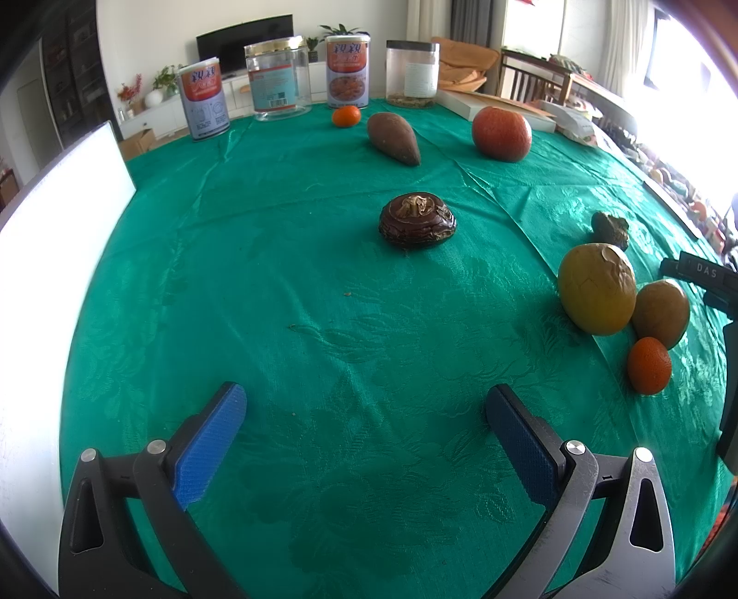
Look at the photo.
- proximity winner point (x=216, y=184) vs point (x=560, y=277): point (x=560, y=277)
- range to point (x=330, y=172): 22.0 cm
- nearer the camera, point (x=163, y=191) or point (x=436, y=374): point (x=436, y=374)
- point (x=590, y=338) distance from viewpoint: 12.7 cm
- point (x=219, y=510) range from camera: 8.0 cm
